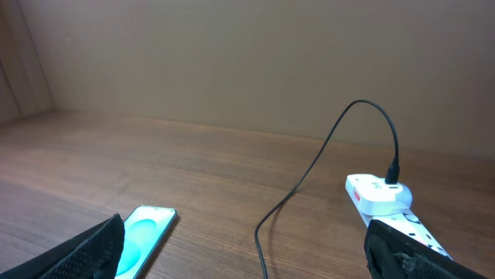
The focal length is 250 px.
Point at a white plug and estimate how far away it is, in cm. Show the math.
Pixel: (380, 198)
Edge pixels: (378, 178), (378, 215)
Apparent size = 215 - 178 = 37 px
Physical size ~ 5.0 cm
Depth = focal length * physical size / apparent size = 250 * 5.0 / 37 = 33.8 cm
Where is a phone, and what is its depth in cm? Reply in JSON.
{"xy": [148, 222], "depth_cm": 35.6}
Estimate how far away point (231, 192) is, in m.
0.429
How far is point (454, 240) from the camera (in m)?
0.319
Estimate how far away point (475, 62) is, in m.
0.461
